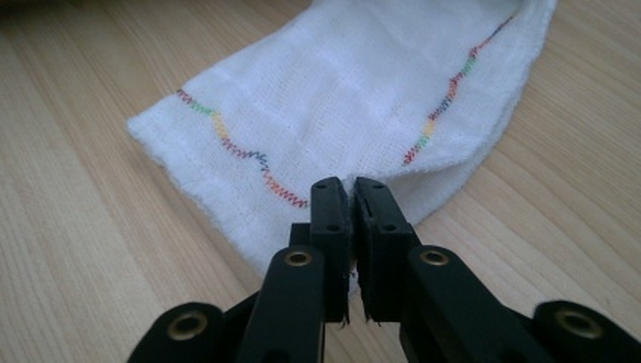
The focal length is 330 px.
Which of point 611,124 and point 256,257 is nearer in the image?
point 256,257

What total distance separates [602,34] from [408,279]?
0.250 m

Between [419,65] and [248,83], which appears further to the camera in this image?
[419,65]

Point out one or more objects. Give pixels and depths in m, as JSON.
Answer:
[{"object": "cloth", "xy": [340, 97], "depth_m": 0.170}]

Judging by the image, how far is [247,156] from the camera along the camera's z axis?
14.4 cm

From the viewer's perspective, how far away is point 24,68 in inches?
6.89

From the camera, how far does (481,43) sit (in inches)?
7.93

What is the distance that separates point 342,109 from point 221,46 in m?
0.084

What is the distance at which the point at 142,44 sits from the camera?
0.188 meters

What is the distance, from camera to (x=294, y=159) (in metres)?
0.145

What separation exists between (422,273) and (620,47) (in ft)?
0.809

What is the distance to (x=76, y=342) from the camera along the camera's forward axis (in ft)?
0.387

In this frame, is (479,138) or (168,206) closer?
(168,206)

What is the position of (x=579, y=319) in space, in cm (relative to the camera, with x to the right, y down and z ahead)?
(4.3, 2.3, 5.4)

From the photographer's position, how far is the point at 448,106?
0.176 m

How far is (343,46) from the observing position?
18.6 centimetres

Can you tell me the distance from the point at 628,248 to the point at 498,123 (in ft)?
0.261

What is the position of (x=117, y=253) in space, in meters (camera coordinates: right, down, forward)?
(-0.083, 0.029, 0.133)
